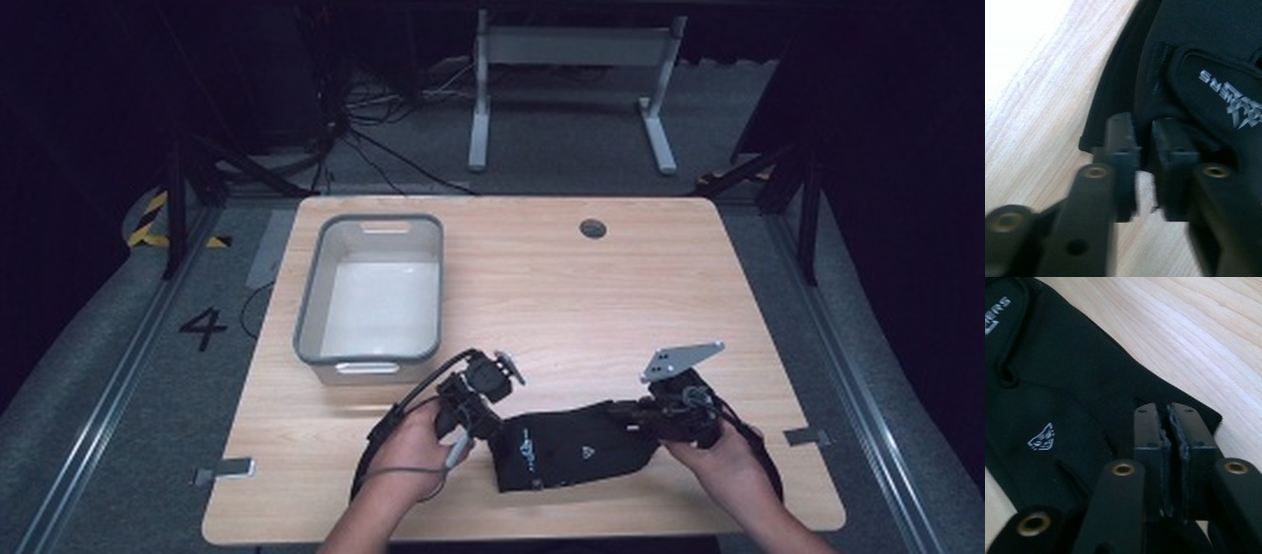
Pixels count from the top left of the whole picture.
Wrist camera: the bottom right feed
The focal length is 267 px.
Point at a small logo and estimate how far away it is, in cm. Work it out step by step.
Pixel: (1040, 438)
Endpoints: (1034, 450), (1054, 431)
Apparent size = √((1054 - 1034)² + (450 - 431)²) = 28 px
Physical size ≈ 1.6 cm
Distance from the camera = focal length · physical size / apparent size = 267 · 1.6 / 28 = 15.3 cm
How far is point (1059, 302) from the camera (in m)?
0.193
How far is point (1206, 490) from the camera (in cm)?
7.5
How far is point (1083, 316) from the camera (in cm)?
19.5
